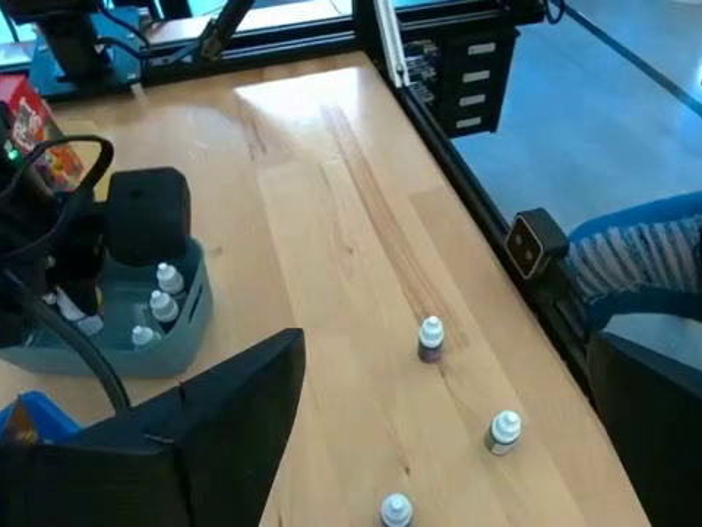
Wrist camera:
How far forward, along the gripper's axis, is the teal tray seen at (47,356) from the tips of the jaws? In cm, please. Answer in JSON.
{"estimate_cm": 18.4}

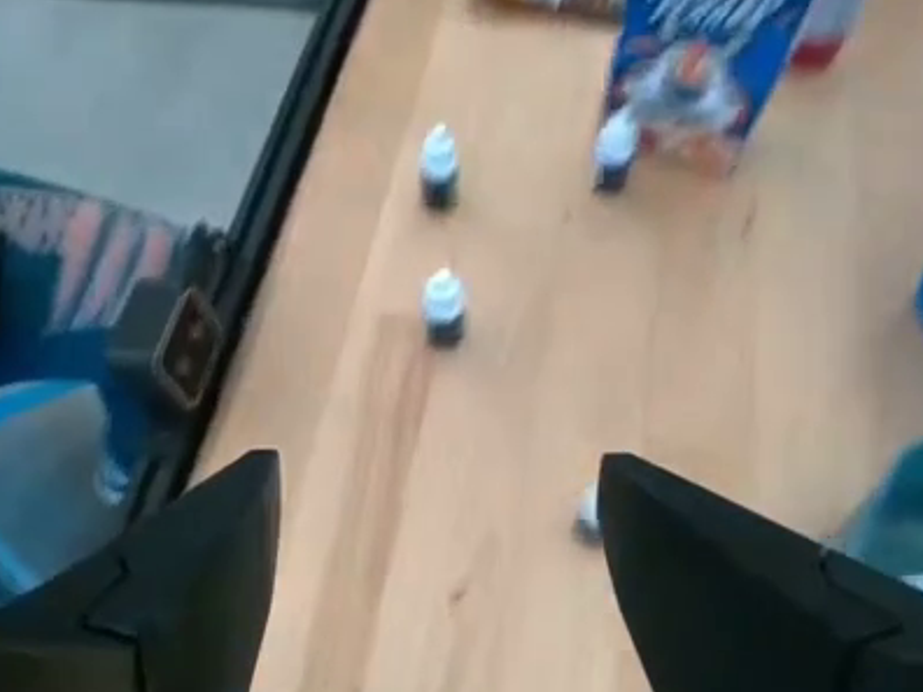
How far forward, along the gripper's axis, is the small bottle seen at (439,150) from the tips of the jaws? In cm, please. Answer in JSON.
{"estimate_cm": 28.5}

